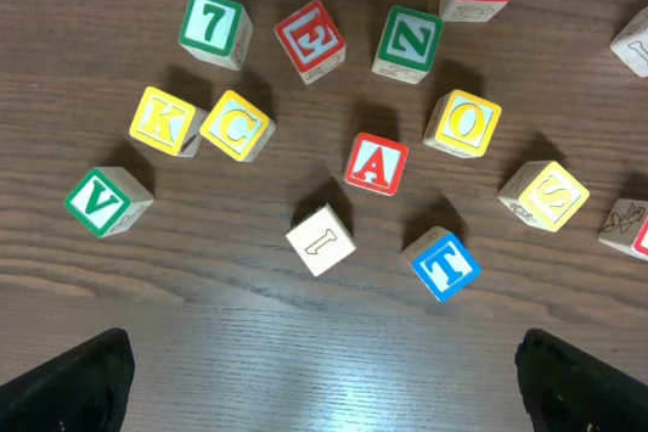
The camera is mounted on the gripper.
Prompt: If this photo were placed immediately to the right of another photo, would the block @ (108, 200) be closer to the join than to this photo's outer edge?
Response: Yes

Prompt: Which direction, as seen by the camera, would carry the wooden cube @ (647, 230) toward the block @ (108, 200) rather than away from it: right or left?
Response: Left

